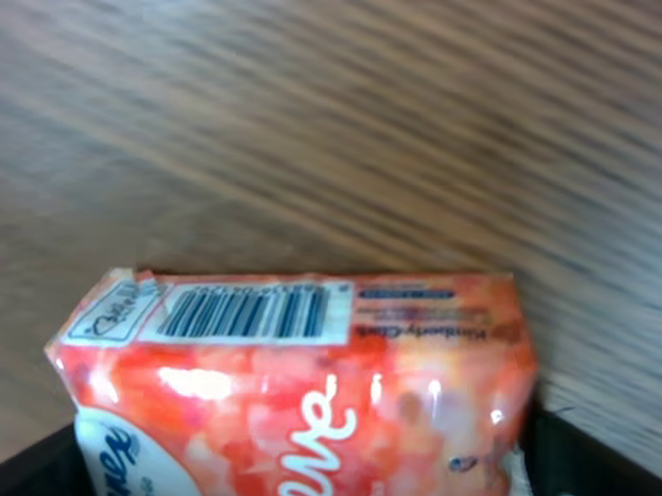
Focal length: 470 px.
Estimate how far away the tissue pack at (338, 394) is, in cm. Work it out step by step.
True span ≈ 6.8 cm
Endpoints: (71, 394), (531, 394)
Apparent span = 531 - 71 = 460 px
Distance = focal length · true span / apparent span = 470 · 6.8 / 460 = 6.9 cm
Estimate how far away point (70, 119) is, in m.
0.087
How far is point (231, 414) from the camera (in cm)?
6.7
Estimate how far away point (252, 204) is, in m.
0.088
